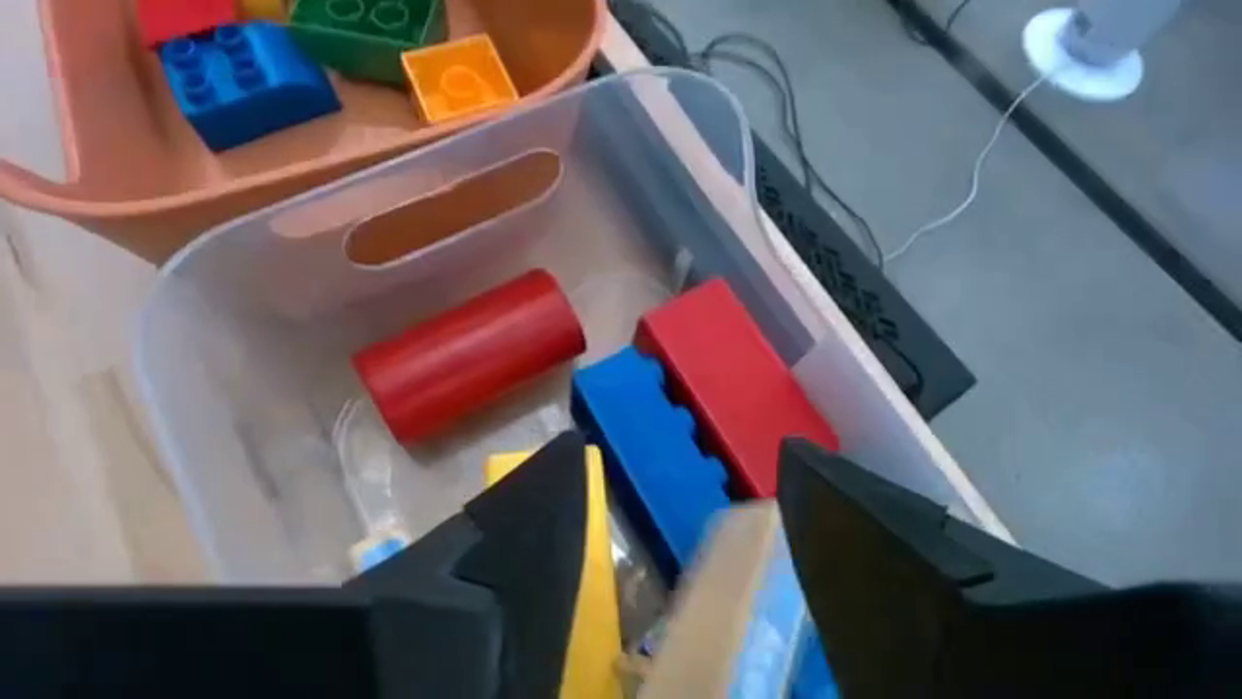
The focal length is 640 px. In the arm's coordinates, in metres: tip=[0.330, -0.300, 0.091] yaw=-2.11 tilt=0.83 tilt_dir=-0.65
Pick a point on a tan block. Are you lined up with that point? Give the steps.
Tan block: pixel (709, 581)
Where the gripper would land, going straight down: (645, 521)
Gap right in the picture ≈ 0.011 m
Gap up in the picture ≈ -0.017 m
Picture right, in the arm's axes = (cos(yaw), sin(yaw)) = (cos(-2.11), sin(-2.11)) = (-0.513, -0.858)
Picture up, in the arm's axes = (-sin(yaw), cos(yaw)) = (0.858, -0.513)
Move = gap right × picture right + gap up × picture up = 0.011 × (-0.513, -0.858) + (-0.017) × (0.858, -0.513) = (-0.020, -0.001) m
Goal = tip + move = (0.330, -0.300) + (-0.020, -0.001) = (0.310, -0.301) m
Distance to move = √((-0.020)² + (-0.001)²) = 0.02002 m
Lined up (within 0.02 m)? 0.02002 ≥ 0.02, so no
